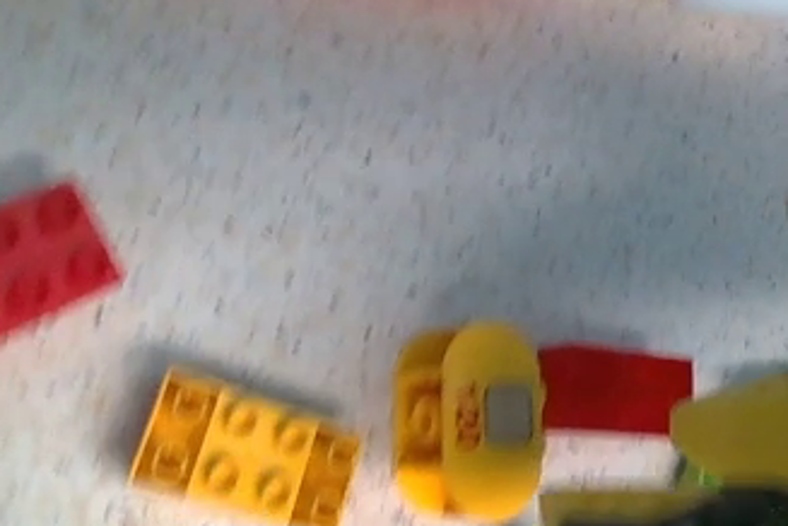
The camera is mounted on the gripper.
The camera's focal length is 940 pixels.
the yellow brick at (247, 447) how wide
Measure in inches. 1.3 in
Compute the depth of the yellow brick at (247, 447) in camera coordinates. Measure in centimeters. 26.3 cm
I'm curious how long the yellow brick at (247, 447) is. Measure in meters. 0.062 m
